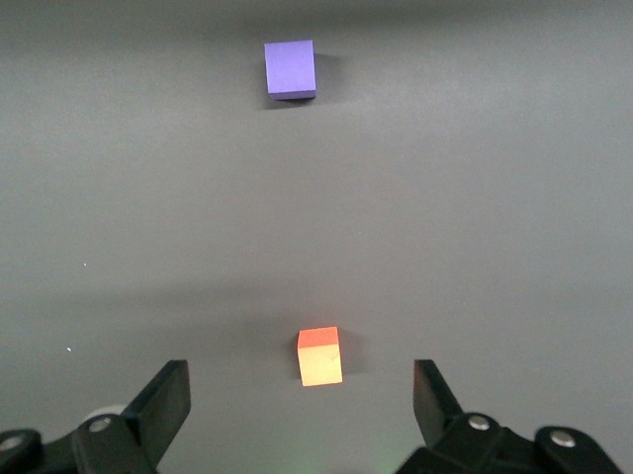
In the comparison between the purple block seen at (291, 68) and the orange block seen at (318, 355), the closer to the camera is the purple block.
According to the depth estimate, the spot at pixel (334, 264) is 59.3 cm from the camera.
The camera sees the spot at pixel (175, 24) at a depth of 52.5 cm.
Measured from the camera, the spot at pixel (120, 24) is 52.5 cm away.
